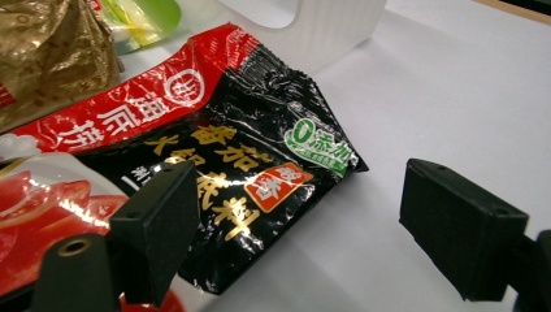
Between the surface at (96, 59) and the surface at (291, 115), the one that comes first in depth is the surface at (291, 115).
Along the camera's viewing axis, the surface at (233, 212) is 12 centimeters out.
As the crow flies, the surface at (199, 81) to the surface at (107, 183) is 9 centimeters.
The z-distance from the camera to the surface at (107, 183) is 13 centimeters.
